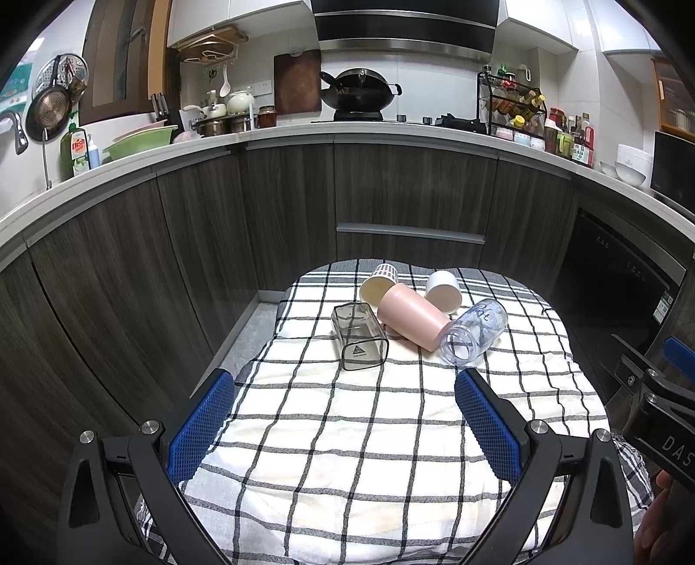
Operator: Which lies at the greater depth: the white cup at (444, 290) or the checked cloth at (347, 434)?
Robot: the white cup
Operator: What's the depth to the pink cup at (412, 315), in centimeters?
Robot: 39.6 centimeters
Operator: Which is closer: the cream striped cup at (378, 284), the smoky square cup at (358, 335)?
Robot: the smoky square cup
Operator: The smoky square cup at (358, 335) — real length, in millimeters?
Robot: 104 millimeters
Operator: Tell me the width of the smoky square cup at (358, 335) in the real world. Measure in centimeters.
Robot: 6.3 centimeters
